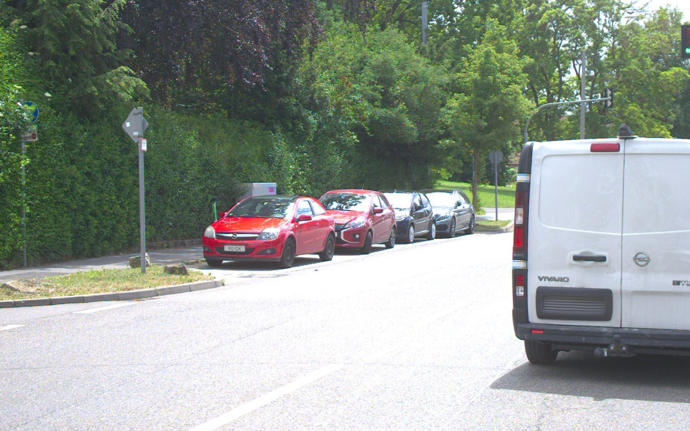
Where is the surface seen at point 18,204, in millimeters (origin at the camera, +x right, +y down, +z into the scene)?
(-5873, -194, 22757)

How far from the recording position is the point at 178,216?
29469mm

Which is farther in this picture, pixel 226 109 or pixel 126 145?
pixel 226 109

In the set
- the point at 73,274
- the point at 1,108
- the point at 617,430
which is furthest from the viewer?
the point at 1,108

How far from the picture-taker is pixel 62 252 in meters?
24.3

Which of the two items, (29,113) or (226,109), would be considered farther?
(226,109)

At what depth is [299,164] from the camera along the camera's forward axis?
119ft

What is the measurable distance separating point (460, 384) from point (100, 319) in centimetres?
697

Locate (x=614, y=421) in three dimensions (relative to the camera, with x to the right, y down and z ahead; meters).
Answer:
(1.78, 1.35, 8.38)

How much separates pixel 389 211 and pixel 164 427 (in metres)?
22.6

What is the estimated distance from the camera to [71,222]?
2449 centimetres

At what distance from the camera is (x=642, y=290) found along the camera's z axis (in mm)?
9736

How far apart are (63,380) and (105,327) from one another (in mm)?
4457

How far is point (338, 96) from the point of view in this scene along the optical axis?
3967 cm

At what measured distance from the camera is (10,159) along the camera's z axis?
2245 centimetres

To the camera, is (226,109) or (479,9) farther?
(479,9)

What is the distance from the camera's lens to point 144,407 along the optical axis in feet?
28.9

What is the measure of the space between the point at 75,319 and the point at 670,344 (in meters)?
8.48

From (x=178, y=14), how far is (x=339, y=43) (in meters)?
11.8

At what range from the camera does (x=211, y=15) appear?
2780 cm

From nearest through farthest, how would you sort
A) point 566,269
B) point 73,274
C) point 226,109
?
1. point 566,269
2. point 73,274
3. point 226,109

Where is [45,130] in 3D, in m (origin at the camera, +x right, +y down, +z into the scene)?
(-5.52, -1.55, 23.30)

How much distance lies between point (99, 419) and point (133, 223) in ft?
62.2
